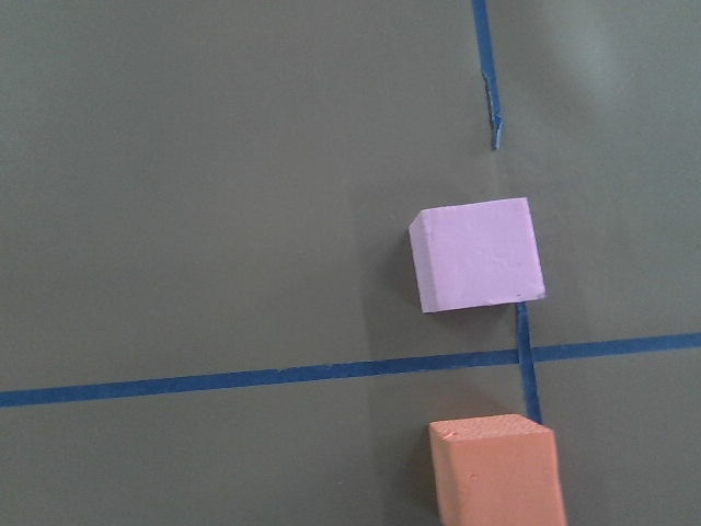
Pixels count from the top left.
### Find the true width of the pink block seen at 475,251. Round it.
Around 0.08 metres.

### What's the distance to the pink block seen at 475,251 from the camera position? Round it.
Around 0.29 metres.

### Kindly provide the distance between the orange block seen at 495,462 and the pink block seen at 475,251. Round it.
Around 0.12 metres.

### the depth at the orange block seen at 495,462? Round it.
Around 0.28 metres.

